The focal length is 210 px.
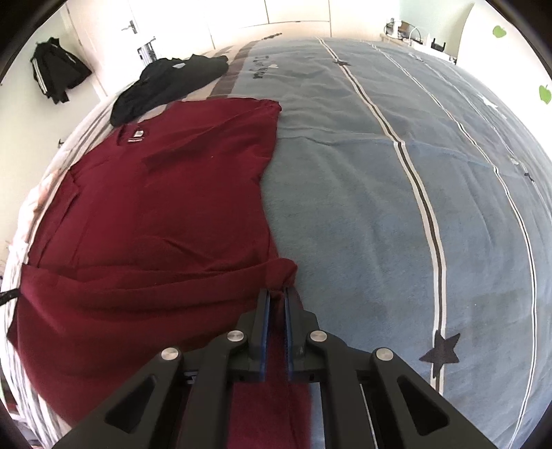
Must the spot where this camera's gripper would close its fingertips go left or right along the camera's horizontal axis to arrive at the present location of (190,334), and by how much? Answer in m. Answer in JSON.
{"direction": "left", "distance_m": 0.060}

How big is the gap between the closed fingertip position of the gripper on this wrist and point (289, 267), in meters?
0.024

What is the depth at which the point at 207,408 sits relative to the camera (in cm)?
4.2

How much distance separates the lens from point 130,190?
0.206 metres

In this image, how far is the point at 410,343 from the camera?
0.384ft

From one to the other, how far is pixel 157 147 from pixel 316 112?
22.5cm

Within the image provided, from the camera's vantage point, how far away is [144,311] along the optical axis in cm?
14.2

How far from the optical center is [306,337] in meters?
0.074

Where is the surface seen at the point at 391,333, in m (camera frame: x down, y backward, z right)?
(0.064, -0.123, 0.080)

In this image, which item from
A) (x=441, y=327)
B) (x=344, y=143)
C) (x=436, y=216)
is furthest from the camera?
(x=344, y=143)

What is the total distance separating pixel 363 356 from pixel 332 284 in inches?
3.18

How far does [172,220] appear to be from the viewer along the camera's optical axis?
17.1cm

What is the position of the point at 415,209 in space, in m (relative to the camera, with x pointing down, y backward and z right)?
(-0.028, -0.160, 0.124)

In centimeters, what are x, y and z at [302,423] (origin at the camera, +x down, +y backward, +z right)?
(12.1, -10.2, 1.7)

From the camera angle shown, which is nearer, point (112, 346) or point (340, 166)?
point (112, 346)

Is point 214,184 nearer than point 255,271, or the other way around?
point 255,271

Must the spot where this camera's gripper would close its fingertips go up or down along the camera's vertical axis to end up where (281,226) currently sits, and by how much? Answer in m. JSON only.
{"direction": "up", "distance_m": 0.048}

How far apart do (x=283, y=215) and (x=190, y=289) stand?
9.2 centimetres

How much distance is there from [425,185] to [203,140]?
0.247 m

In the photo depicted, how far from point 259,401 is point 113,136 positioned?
1.664 feet

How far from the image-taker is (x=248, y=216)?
16.6cm

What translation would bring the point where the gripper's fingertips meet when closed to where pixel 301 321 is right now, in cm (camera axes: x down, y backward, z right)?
(-0.3, 4.5, 0.9)

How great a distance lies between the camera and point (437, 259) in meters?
0.138

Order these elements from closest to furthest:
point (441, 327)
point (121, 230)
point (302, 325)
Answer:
point (302, 325)
point (441, 327)
point (121, 230)

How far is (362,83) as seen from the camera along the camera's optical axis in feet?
0.958

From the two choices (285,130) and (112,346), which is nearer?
(112,346)

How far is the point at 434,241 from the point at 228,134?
0.239 meters
